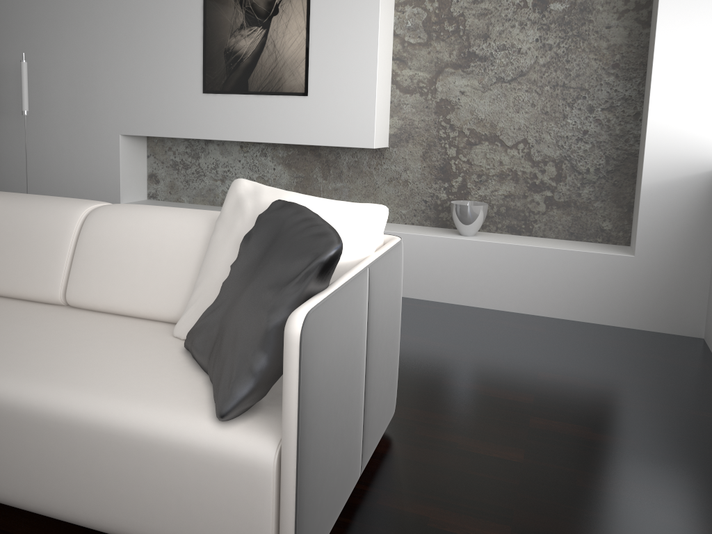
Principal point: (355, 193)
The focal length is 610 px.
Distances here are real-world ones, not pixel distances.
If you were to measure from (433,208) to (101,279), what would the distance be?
7.28 ft

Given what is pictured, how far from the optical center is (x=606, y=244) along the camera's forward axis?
347 cm

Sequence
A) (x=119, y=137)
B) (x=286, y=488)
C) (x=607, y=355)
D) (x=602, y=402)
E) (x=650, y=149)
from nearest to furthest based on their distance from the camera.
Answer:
(x=286, y=488), (x=602, y=402), (x=607, y=355), (x=650, y=149), (x=119, y=137)

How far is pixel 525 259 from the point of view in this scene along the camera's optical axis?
338 cm

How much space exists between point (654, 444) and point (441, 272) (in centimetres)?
163

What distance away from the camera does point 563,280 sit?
3.32 meters

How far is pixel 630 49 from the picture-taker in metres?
3.34

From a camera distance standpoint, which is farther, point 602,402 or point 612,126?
point 612,126

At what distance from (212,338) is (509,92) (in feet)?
8.41

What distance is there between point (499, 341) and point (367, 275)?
1.58 metres

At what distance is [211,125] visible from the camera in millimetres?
3976

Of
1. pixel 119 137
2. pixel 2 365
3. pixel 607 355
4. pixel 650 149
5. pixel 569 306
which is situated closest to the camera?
pixel 2 365

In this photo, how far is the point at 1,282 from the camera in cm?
216

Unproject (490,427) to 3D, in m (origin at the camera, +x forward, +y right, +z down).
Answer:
(2.12, 0.47, 0.81)

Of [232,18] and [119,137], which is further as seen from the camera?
[119,137]

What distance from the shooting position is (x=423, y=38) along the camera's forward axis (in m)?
3.72

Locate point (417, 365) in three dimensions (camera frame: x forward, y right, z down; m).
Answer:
(2.64, 0.27, 0.74)

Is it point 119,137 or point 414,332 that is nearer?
point 414,332

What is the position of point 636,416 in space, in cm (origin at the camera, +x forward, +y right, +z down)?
(225, 103, 82)

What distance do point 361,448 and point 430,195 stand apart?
7.49ft

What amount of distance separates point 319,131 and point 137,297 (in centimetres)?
193

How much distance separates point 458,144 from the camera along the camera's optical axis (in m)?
3.72

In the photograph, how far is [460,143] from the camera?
371cm
